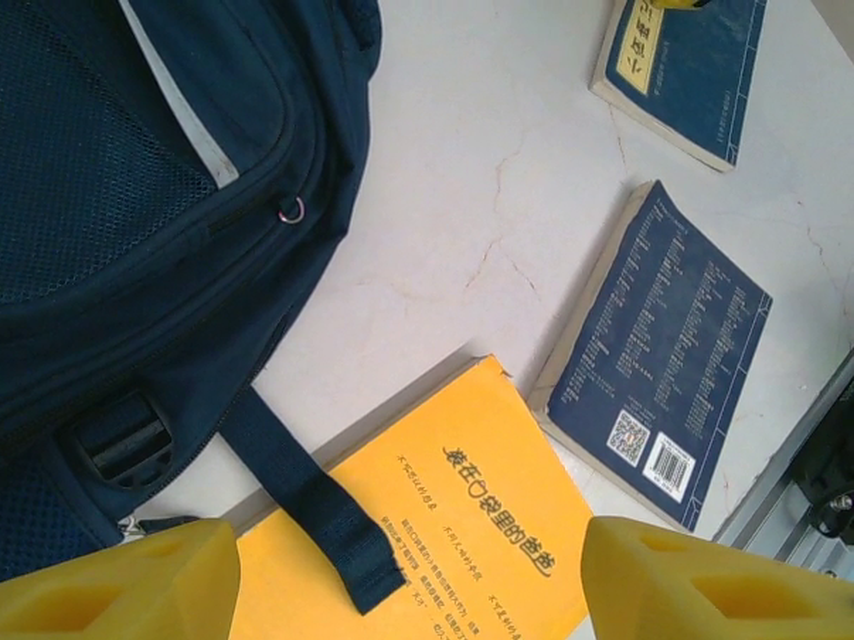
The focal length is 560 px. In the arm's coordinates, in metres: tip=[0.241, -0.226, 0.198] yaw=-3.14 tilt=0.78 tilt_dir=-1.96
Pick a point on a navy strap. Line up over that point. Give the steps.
Navy strap: pixel (310, 496)
Spot straight below the gripper: (279, 511)
Gap right in the image: about 0.012 m
Gap up in the image: about 0.006 m
Image right, in the arm's axes = (cos(yaw), sin(yaw)) = (cos(-3.14), sin(-3.14)) = (-1.000, -0.002)
Image up, in the arm's axes = (-sin(yaw), cos(yaw)) = (0.002, -1.000)
Move = gap right * image right + gap up * image up = 0.012 * (-1.000, -0.002) + 0.006 * (0.002, -1.000) = (-0.012, -0.006) m
Target = tip + move = (0.241, -0.226) + (-0.012, -0.006) = (0.229, -0.232) m
Distance to move = sqrt((-0.012)^2 + (-0.006)^2) = 0.013 m
Lined up already (within 0.02 m)? 0.013 < 0.02, so yes
